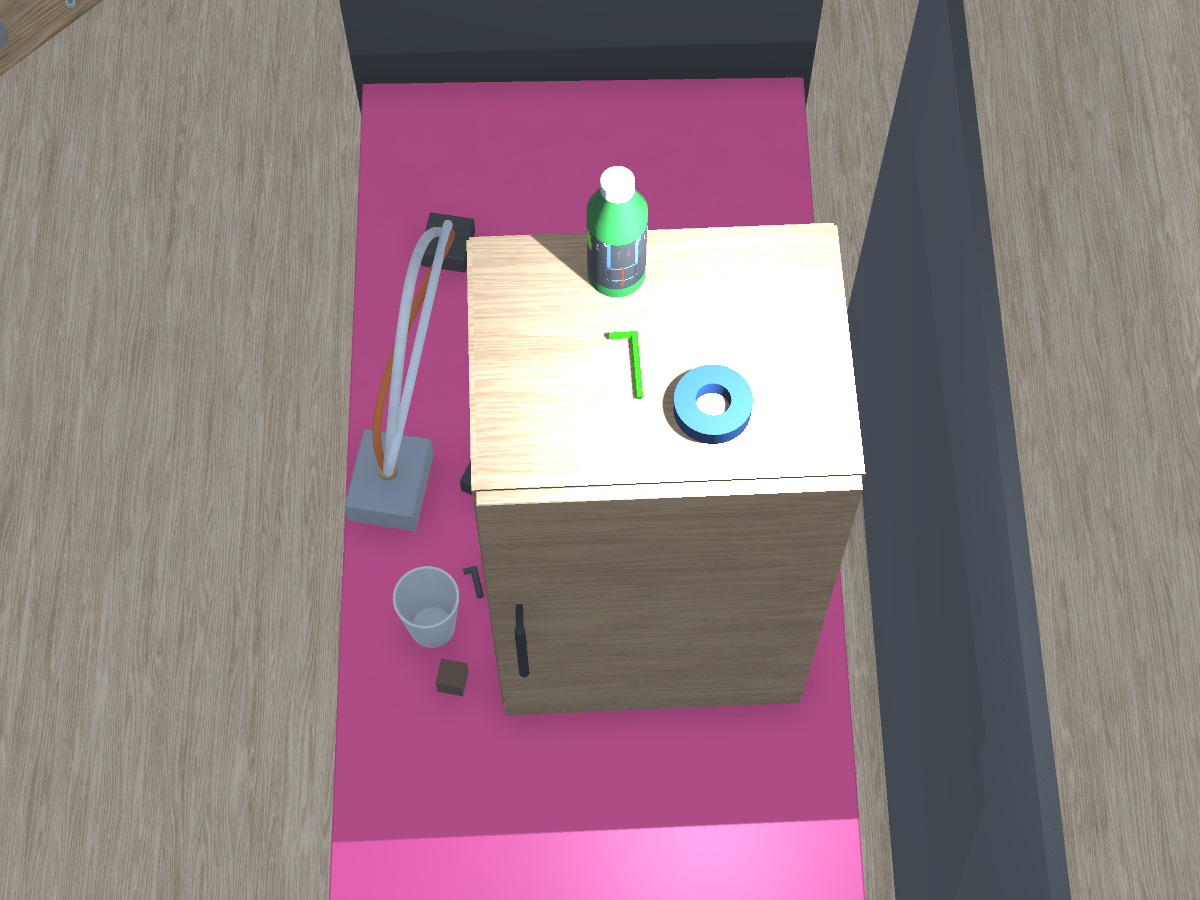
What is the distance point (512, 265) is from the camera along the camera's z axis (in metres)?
1.834

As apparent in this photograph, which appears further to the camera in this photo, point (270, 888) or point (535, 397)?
point (270, 888)

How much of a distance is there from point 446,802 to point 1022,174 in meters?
1.731

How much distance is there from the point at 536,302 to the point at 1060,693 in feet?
4.948

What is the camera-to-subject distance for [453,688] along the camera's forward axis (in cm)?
227.1

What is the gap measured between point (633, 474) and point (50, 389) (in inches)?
69.60

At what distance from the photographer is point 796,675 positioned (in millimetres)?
2195

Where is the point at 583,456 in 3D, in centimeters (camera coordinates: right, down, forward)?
(-1.5, 0.6, 175.0)

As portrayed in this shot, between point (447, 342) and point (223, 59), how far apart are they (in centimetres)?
126.8

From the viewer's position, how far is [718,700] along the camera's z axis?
7.426ft

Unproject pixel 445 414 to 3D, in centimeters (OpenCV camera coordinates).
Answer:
(-19.3, -4.4, 244.9)

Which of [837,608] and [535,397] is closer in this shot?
[535,397]

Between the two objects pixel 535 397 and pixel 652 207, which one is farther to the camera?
pixel 652 207

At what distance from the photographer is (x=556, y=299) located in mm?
1819

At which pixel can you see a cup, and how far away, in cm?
(427,605), 233.0 cm

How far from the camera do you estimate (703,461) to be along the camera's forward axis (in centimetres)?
174.7

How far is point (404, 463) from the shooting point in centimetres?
236.8

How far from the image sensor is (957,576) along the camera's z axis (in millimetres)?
2353
